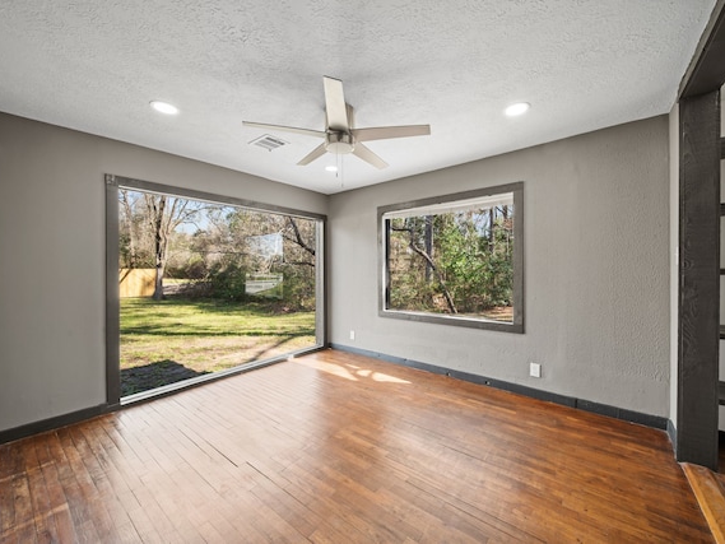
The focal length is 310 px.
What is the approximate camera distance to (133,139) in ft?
9.29

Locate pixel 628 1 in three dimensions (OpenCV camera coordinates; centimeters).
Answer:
(118, -119, 132)

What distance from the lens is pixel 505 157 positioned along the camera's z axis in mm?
3099

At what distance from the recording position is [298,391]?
3156mm

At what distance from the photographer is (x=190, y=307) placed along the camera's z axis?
14.8 ft

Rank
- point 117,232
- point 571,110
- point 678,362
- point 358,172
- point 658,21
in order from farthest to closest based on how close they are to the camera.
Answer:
1. point 358,172
2. point 117,232
3. point 571,110
4. point 678,362
5. point 658,21

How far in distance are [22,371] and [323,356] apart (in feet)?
9.40

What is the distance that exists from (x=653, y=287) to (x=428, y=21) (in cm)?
250

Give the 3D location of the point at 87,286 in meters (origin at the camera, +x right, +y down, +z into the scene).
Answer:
(-2.31, 0.12, 2.68)

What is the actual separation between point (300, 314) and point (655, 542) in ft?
15.0

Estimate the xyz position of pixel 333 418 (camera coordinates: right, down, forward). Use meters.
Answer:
(-0.24, 1.22, 2.58)

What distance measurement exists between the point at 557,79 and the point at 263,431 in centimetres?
318

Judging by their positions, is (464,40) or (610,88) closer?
(464,40)

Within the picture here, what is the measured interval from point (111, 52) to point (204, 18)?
0.65 metres

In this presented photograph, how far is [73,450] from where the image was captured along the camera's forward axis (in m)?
2.21

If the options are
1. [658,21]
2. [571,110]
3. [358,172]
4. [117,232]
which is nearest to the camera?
[658,21]

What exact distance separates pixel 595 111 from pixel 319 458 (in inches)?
125

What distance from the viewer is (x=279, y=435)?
2.35 metres

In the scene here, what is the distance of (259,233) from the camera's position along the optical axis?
487 cm

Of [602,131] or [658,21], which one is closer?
[658,21]

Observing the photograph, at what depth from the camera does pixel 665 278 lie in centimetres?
227

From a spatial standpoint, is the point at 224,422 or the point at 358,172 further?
the point at 358,172

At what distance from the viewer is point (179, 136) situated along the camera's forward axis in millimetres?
2770
